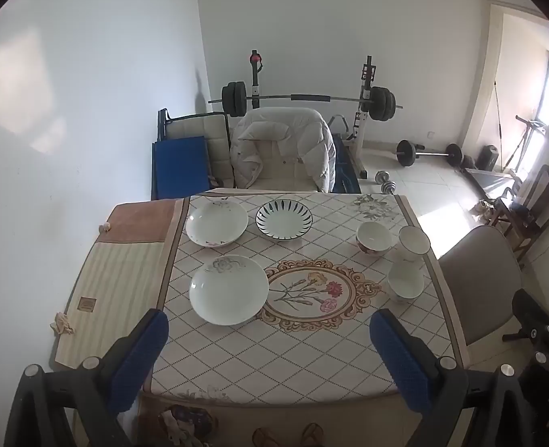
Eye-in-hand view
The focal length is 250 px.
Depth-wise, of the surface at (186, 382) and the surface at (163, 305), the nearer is the surface at (186, 382).
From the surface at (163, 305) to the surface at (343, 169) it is 1.758 meters.
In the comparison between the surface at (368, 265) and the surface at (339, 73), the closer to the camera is the surface at (368, 265).
